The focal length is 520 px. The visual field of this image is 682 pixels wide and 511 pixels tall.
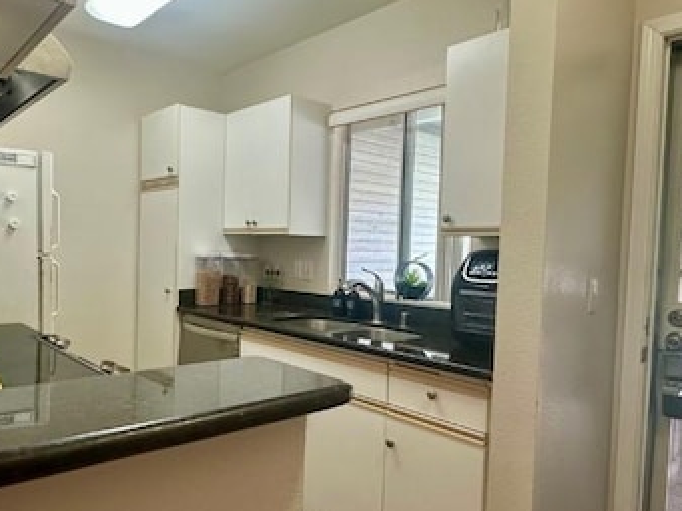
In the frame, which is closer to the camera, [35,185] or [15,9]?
[15,9]

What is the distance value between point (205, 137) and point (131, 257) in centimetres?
97

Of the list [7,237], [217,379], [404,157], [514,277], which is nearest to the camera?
[217,379]

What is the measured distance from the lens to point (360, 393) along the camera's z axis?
2.10 metres

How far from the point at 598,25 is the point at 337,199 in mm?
1547

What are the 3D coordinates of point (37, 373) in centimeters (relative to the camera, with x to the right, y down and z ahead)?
(-92, 36, 141)

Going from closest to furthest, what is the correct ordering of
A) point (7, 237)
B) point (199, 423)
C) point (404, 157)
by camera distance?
point (199, 423), point (7, 237), point (404, 157)

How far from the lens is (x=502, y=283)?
174 centimetres

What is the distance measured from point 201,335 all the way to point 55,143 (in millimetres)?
1523

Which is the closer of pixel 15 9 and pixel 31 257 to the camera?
pixel 15 9

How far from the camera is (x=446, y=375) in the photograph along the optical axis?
1.85 meters

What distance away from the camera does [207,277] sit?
319 centimetres

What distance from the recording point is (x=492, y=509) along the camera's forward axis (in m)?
1.73

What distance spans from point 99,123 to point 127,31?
595 mm

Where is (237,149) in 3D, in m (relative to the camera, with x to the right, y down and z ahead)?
(-0.66, -0.66, 3.18)

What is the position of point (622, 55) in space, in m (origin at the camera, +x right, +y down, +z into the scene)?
(0.95, -0.70, 2.07)

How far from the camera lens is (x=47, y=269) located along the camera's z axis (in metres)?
2.54

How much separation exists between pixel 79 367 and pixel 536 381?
1391 mm

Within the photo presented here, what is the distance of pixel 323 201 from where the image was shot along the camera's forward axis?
3.13 m

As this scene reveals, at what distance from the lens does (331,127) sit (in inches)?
123

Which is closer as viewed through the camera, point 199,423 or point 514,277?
point 199,423

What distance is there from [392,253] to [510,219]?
4.17ft

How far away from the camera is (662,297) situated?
2177mm
